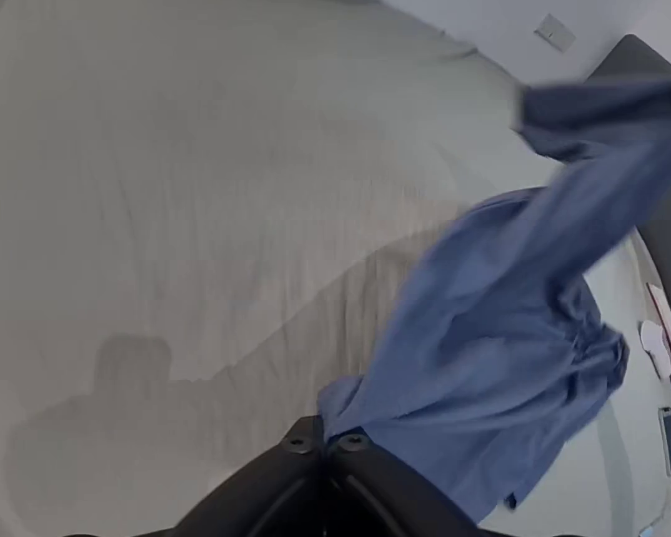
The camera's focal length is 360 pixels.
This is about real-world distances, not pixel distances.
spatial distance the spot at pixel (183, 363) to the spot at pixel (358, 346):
160 mm
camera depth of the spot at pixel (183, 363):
261 mm
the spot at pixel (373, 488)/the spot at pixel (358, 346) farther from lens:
the spot at pixel (358, 346)
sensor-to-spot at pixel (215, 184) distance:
371 mm
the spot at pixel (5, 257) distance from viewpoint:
230 mm
